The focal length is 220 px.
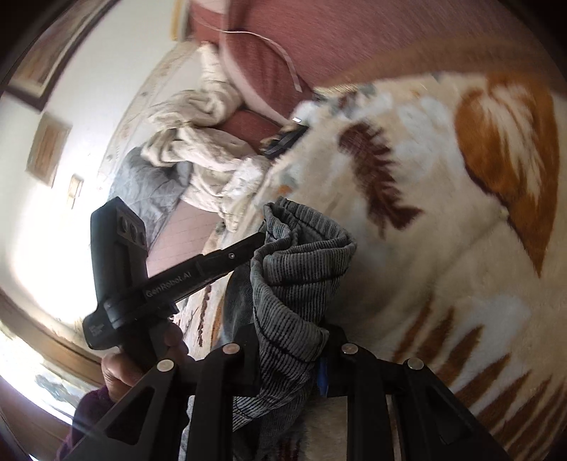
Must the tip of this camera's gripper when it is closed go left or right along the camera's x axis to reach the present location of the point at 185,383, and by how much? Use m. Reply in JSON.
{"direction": "left", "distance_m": 0.037}

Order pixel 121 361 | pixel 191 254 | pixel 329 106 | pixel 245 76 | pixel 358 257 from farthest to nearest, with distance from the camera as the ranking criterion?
pixel 191 254 → pixel 245 76 → pixel 329 106 → pixel 358 257 → pixel 121 361

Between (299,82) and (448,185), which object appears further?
(299,82)

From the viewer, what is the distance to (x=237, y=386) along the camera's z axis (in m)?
0.064

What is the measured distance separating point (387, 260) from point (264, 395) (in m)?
0.104

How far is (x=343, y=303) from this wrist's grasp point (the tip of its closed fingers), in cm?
4.0

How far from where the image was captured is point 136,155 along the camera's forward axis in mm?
582

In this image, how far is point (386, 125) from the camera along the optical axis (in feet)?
0.612

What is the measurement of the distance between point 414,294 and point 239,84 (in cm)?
67.3

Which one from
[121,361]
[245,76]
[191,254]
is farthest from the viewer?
[191,254]

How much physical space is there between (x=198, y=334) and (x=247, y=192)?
31.1 centimetres

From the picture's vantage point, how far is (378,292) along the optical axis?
123 mm

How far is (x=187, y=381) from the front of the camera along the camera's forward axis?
0.203ft

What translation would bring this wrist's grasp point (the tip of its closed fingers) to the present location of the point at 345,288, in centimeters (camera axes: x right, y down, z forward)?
(4.0, -0.9, 1.9)

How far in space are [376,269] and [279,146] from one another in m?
0.365

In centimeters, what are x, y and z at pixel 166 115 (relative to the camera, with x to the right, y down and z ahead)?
(-35.1, -38.8, 46.9)

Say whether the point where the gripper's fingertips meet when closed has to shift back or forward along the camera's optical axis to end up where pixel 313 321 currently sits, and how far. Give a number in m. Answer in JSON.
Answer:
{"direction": "back", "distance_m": 0.027}

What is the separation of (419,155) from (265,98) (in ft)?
1.709

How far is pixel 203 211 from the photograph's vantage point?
0.579 meters

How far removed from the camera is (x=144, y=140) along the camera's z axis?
2.151 feet

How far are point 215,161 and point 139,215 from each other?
0.299 metres

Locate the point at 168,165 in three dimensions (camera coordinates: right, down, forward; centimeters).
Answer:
(-35.2, -25.1, 54.3)

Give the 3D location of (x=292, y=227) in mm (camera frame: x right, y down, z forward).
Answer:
(3, -15, 144)

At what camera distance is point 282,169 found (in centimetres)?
38.0

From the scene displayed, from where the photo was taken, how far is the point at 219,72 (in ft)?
1.611

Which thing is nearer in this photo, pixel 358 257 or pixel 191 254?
pixel 358 257

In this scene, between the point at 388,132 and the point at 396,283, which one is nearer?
the point at 396,283
